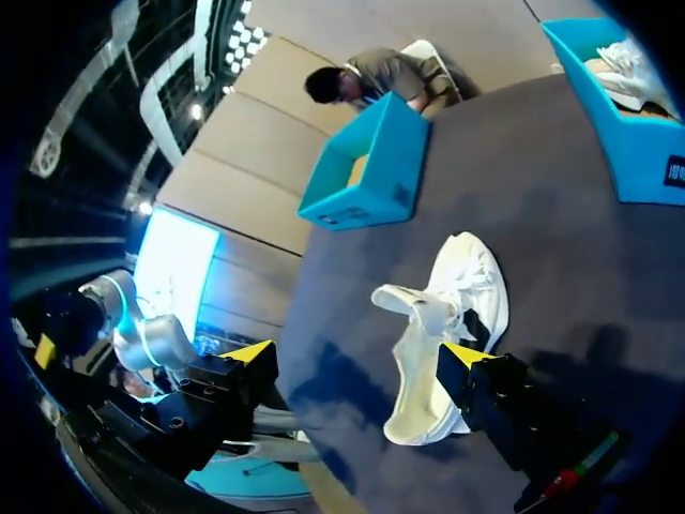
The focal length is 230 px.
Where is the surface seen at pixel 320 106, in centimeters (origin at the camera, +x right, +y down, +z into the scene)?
(-41.2, -174.2, 204.8)

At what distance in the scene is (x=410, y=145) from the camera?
460mm

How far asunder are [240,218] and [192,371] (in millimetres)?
1969

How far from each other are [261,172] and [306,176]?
476 millimetres

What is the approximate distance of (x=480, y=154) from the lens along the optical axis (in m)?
0.350

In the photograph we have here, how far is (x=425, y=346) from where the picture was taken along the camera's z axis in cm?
26.0

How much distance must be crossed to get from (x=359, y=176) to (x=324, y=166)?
126 mm

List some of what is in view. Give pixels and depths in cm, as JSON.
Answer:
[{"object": "shoe", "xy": [456, 312], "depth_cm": 21.8}]

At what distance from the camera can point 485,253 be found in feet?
0.845

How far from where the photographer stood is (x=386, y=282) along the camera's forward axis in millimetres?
468

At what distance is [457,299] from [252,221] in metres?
1.923

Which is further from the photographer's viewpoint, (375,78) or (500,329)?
(375,78)

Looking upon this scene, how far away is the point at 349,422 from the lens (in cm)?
40.7

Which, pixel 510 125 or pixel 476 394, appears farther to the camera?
pixel 510 125

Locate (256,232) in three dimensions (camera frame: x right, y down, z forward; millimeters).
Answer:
(-876, -263, 1804)

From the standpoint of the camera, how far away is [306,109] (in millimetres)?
2022

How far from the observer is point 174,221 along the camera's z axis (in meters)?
1.309
